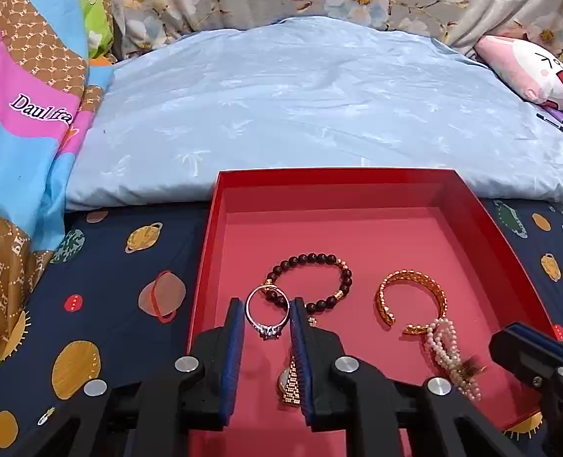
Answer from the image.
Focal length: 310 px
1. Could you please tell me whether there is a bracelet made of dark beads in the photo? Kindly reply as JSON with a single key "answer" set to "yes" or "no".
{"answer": "yes"}
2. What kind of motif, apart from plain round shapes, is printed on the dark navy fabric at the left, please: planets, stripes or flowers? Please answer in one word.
Planets
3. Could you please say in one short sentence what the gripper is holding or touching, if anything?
The gripper is holding a silver-coloured ring between its fingers.
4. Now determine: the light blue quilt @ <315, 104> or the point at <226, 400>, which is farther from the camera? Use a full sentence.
As for the light blue quilt @ <315, 104> and the point at <226, 400>, the farther away is the light blue quilt @ <315, 104>.
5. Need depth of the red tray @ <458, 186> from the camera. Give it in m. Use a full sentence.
The distance between the lens and the red tray @ <458, 186> is 0.267 m.
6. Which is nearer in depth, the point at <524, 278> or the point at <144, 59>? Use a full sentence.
Of the point at <524, 278> and the point at <144, 59>, the lower depth value goes to the point at <524, 278>.
